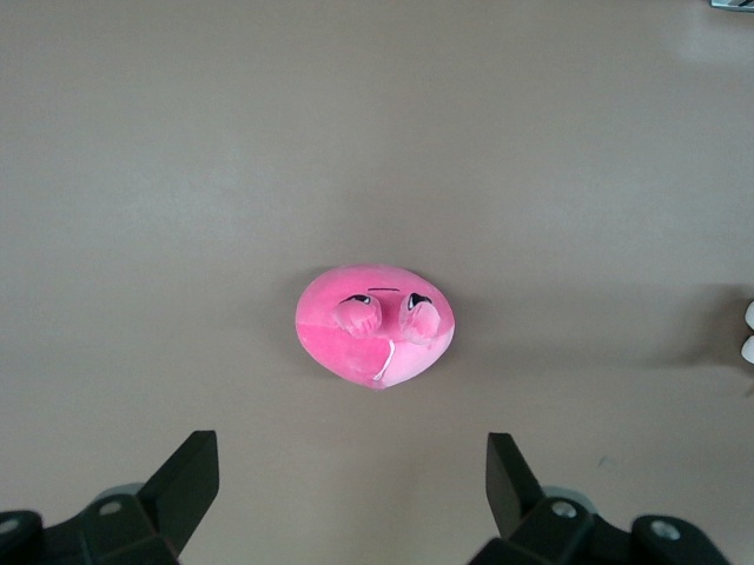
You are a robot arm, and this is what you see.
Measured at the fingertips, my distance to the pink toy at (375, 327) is 0.313 m.
